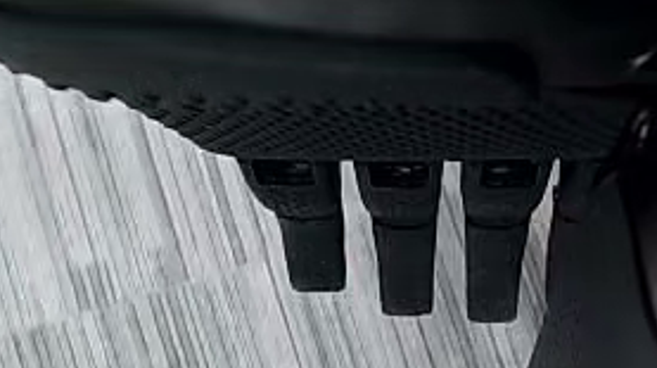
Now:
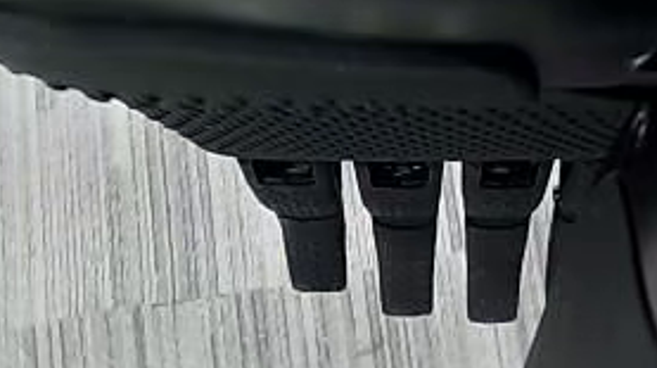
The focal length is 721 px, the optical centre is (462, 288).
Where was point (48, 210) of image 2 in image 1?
out of view
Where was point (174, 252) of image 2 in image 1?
out of view
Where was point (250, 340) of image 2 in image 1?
out of view
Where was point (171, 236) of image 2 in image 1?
out of view
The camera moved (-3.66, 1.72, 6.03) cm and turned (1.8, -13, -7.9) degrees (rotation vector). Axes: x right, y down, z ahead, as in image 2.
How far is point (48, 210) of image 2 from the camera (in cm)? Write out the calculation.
Match in image 1: out of view, so can't triangulate
Estimated depth ≈ 70.9 cm
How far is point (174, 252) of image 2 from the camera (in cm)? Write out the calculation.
Match in image 1: out of view, so can't triangulate
Estimated depth ≈ 69.0 cm
